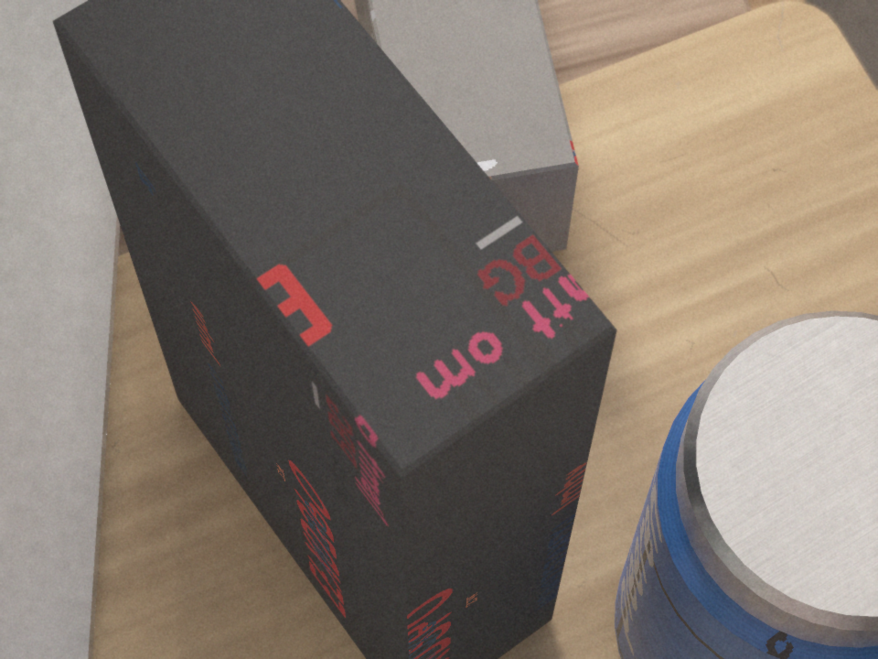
The actual distance between pixel column 597, row 37 and pixel column 773, row 601 is close to 218 millimetres.
The range from the camera to pixel column 70, row 36 is 299 millimetres.
The box located at column 348, row 312 appears at a camera distance of 280 millimetres.
